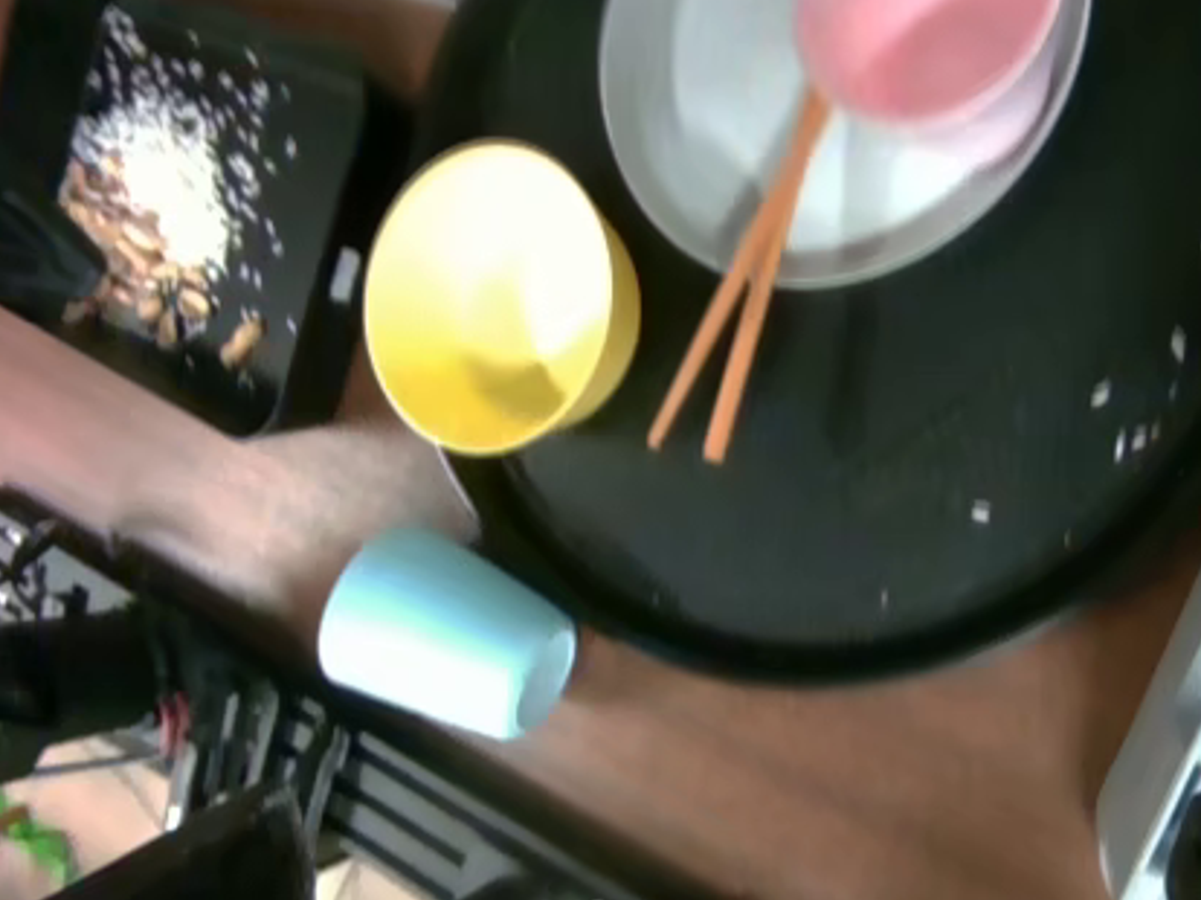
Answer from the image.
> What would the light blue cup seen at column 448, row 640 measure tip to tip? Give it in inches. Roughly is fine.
~4 inches
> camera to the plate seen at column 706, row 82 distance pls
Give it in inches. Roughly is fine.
~15 inches
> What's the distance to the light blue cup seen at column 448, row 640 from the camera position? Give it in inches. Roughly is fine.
~15 inches
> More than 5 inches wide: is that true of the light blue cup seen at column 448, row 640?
no
